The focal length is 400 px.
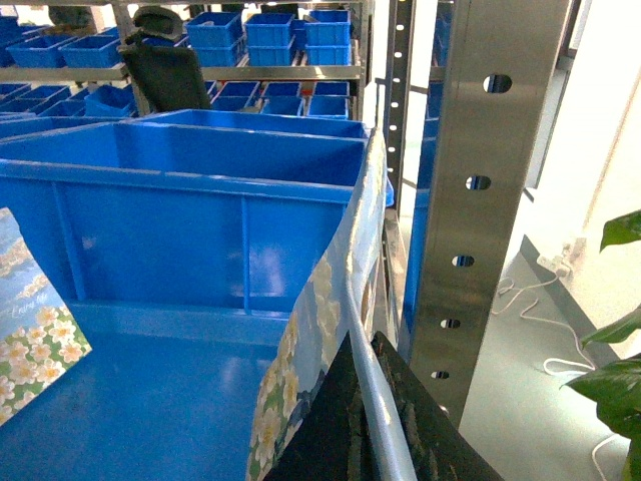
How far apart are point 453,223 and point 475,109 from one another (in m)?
0.062

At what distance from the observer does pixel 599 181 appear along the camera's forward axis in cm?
136.6

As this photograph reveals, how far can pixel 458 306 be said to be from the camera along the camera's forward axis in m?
0.254

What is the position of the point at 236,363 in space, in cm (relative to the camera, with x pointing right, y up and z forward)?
(-9.4, -11.6, 40.8)

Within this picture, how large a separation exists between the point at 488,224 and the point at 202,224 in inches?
11.05

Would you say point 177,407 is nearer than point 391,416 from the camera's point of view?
No

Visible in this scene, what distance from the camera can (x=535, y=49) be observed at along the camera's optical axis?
17.7 cm

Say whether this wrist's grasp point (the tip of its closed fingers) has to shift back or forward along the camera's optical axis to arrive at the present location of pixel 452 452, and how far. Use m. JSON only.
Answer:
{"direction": "back", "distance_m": 0.038}

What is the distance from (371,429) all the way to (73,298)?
485 millimetres

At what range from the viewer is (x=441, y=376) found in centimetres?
29.0

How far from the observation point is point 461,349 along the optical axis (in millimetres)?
272

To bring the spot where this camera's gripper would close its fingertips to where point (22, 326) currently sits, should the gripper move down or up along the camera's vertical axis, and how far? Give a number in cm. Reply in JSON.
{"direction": "down", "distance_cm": 4.4}

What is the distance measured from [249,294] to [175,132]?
0.424 m

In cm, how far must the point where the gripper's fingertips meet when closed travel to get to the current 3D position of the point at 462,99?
14.1

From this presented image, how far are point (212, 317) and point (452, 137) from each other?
32.6cm

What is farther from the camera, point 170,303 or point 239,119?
point 239,119

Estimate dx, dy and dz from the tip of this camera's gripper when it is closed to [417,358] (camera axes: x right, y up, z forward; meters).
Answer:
(0.053, -0.053, 0.180)

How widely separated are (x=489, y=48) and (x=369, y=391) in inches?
6.70

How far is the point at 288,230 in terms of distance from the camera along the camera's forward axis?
403 mm

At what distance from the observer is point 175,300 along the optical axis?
17.52 inches

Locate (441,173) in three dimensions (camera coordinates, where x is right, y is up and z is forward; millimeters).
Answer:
(59, 40, 210)

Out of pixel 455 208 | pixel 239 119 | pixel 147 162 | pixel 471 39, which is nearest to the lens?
pixel 471 39

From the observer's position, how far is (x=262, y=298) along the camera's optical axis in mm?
437

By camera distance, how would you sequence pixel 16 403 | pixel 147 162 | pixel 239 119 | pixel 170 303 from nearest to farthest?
pixel 16 403
pixel 170 303
pixel 147 162
pixel 239 119

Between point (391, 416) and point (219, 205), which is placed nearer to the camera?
point (391, 416)

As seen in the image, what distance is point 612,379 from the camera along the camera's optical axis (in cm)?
90.7

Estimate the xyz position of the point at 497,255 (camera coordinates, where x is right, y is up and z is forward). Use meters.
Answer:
(0.097, -0.003, 0.231)
